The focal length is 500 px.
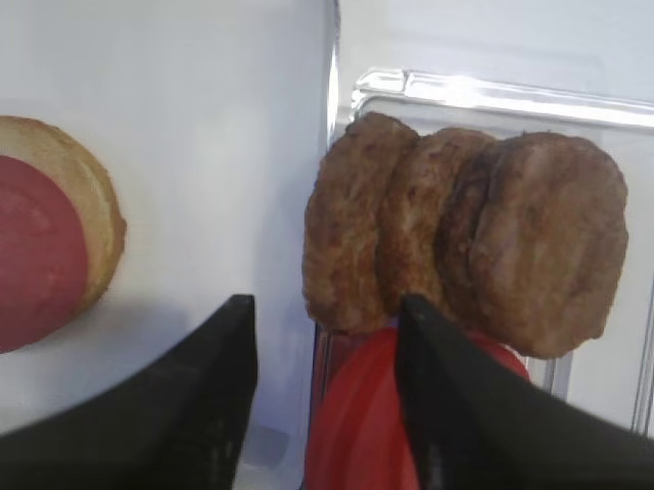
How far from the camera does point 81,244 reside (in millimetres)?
213

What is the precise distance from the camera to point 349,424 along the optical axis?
18.3 cm

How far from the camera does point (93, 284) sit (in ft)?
0.719

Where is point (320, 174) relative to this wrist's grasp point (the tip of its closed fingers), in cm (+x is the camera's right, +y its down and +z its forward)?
(-0.3, -4.4, 4.6)

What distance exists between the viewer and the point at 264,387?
241 millimetres

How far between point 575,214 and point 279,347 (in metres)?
0.143

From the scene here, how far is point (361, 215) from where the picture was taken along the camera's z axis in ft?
0.568

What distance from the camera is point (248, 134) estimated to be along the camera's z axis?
23.5 centimetres

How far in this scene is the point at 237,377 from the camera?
0.329 ft

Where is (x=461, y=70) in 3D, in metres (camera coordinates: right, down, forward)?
(0.062, -0.075, 0.238)

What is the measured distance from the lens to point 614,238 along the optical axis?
211 mm

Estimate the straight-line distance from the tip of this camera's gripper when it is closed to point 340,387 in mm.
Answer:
76

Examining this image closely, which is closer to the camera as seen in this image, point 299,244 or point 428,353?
point 428,353

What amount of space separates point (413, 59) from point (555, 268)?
115mm

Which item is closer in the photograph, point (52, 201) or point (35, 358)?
point (52, 201)

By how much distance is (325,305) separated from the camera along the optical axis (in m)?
0.170

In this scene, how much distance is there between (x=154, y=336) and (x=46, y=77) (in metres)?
0.130

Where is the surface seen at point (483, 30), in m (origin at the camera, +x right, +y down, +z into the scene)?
(0.073, -0.095, 0.238)

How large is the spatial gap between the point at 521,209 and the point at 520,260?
19 mm

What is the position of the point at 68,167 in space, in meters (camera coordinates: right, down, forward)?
(-0.111, -0.026, 0.215)

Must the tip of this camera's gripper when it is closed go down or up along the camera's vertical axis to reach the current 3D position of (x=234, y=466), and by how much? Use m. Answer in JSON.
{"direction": "down", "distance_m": 0.023}

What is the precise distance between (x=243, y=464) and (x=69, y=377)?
3.62 inches

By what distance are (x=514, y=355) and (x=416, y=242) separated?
0.084 meters

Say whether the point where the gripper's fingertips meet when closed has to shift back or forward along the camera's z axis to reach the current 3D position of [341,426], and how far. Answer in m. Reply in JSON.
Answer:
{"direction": "forward", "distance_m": 0.061}

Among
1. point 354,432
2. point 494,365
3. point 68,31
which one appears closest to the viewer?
point 494,365

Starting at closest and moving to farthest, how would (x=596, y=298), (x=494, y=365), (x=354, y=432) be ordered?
(x=494, y=365) < (x=354, y=432) < (x=596, y=298)

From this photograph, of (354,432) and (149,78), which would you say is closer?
(354,432)
